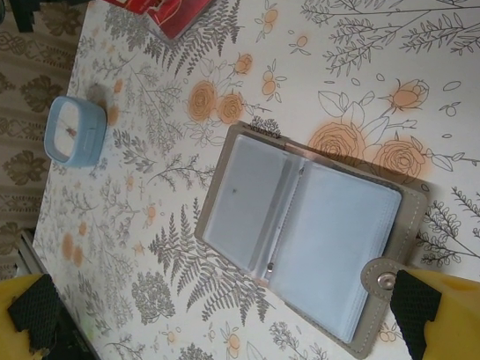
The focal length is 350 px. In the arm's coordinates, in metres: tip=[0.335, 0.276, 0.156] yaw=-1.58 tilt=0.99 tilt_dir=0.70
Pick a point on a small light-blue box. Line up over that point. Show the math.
Small light-blue box: at (74, 130)
Where the gripper would land: (381, 264)
Gap right in the picture ≈ -0.369 m
Gap up in the picture ≈ 0.160 m
Picture right, in the arm's axes = (cos(yaw), sin(yaw)) = (cos(-1.58), sin(-1.58)) = (-0.009, -1.000)
Picture up, in the arm's axes = (-sin(yaw), cos(yaw)) = (1.000, -0.009)
Move = gap right × picture right + gap up × picture up = -0.369 × (-0.009, -1.000) + 0.160 × (1.000, -0.009) = (0.163, 0.368) m
Target = tip + move = (0.335, 0.276) + (0.163, 0.368) = (0.498, 0.644) m
Length of the move = √(0.163² + 0.368²) = 0.402 m
Lined up already (within 0.02 m)? 0.402 ≥ 0.02, so no
